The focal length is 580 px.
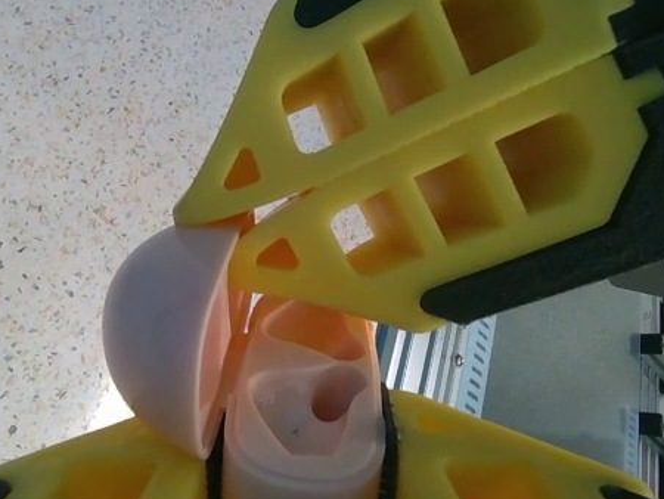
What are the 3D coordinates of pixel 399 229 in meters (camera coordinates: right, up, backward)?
(0.009, 0.003, -0.082)

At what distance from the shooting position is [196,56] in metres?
0.335

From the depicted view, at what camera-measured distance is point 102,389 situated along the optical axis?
0.274 metres

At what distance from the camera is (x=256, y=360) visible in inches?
3.29

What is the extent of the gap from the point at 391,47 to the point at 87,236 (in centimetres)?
23.8

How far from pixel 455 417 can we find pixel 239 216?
42 millimetres

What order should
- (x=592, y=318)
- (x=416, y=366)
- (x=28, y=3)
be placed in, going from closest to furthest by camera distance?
(x=28, y=3) < (x=416, y=366) < (x=592, y=318)

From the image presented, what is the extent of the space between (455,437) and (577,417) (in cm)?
65.0

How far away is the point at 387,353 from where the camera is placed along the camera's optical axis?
43.1 centimetres

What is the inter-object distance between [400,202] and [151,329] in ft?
0.118

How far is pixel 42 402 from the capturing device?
0.253m

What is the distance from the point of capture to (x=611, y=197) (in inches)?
2.82

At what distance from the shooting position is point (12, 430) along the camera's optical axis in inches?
9.56

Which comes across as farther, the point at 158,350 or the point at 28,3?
the point at 28,3

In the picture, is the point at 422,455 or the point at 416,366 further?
the point at 416,366

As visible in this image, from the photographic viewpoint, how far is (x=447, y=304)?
3.08 inches

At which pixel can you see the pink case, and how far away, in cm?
[309,449], 7.7 cm

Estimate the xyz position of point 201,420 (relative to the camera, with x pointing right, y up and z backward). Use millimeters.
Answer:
(-16, -21, -72)
